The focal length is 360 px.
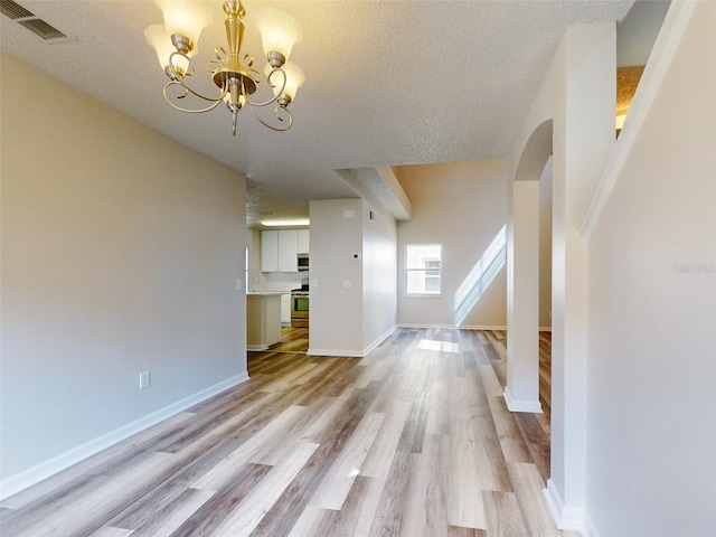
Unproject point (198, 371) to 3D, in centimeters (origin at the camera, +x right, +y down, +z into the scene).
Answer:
(-148, 96, 331)

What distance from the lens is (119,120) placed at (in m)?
2.53

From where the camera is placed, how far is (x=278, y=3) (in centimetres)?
155

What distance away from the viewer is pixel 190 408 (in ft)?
10.2

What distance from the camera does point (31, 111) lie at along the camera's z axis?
2.01 metres

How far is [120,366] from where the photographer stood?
8.23ft

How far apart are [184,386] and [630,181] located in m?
3.39

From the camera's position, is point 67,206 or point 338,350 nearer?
point 67,206

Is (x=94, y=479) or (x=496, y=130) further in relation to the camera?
(x=496, y=130)

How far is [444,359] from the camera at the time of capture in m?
5.02

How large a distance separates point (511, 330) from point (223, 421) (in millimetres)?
2542

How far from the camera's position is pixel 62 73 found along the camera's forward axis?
2.06m

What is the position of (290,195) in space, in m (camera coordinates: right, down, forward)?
(-0.96, -1.04, 5.05)

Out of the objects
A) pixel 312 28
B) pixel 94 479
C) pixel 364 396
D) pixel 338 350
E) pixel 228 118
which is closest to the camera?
pixel 312 28

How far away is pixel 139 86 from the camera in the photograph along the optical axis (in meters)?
2.19

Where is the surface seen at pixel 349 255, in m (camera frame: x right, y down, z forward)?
(-0.12, -0.19, 5.27)

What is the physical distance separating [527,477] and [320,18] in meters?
2.62

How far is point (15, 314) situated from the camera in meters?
1.91

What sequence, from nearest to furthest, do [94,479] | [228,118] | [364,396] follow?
1. [94,479]
2. [228,118]
3. [364,396]

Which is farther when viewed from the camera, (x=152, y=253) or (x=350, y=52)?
(x=152, y=253)

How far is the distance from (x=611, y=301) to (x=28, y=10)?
276 centimetres

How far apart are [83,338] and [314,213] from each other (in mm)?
3585

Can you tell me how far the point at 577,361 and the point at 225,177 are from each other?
348 centimetres
